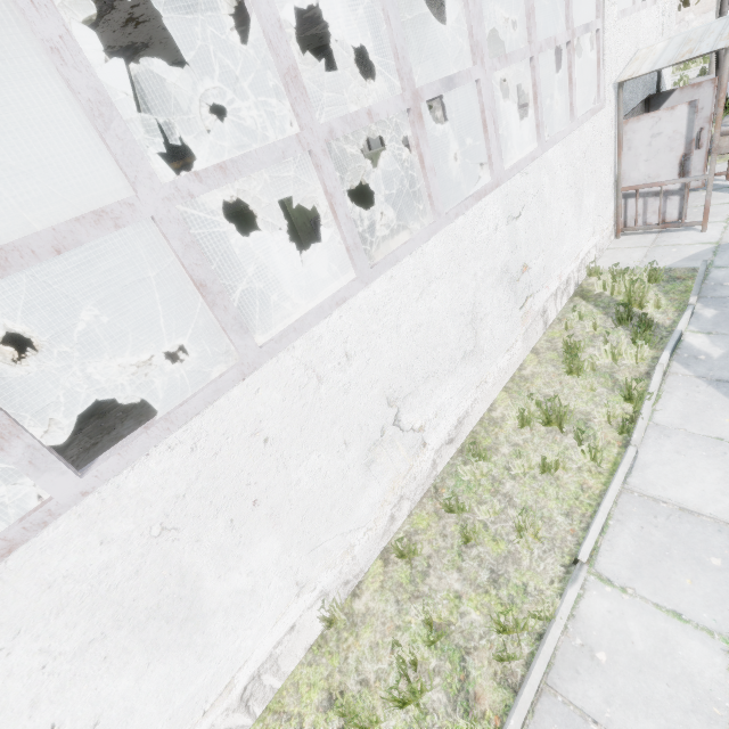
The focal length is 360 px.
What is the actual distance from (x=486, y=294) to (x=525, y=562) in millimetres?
3121

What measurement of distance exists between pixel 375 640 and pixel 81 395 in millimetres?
12835

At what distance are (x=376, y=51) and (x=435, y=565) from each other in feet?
55.6

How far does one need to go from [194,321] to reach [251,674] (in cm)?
726

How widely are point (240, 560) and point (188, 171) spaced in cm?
2069

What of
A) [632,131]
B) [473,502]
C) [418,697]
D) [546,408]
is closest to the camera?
[418,697]

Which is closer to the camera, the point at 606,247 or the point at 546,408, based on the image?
the point at 546,408

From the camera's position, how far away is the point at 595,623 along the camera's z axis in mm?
2992

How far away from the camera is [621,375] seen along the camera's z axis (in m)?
5.00

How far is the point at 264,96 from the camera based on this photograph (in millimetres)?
18562

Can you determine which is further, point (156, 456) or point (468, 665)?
point (468, 665)

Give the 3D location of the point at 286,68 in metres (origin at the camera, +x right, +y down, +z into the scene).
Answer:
(-0.54, -2.06, 2.54)

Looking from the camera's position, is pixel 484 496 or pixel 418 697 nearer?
pixel 418 697

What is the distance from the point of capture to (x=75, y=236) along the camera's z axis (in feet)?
6.28

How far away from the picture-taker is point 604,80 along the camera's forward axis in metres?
6.43

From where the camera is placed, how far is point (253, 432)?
9.12 ft

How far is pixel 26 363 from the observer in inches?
559

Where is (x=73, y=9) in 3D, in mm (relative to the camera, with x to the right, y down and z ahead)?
(-4722, -5757, 5914)

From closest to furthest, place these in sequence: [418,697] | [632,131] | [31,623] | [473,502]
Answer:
1. [31,623]
2. [418,697]
3. [473,502]
4. [632,131]

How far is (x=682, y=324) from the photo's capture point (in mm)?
5172

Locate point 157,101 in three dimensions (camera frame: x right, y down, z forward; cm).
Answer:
(-701, -891, 1237)

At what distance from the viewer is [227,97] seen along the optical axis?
1575 centimetres

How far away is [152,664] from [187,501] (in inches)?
45.9
